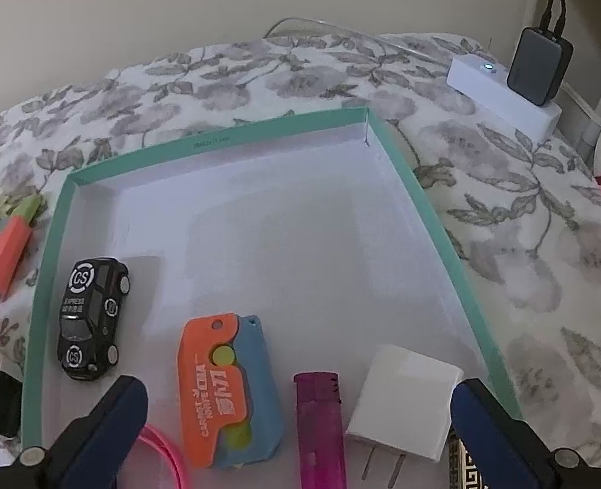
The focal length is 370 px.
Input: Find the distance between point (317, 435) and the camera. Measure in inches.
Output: Point (317, 435) sits about 5.7in away.
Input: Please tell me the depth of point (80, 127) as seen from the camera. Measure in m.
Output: That's 0.326m.
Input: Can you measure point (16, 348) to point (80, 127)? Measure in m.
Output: About 0.244m.
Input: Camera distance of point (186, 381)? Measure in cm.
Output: The depth is 15.0cm.
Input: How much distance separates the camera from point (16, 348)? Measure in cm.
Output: Looks like 18.5cm.
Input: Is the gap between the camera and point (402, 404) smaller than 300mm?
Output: yep
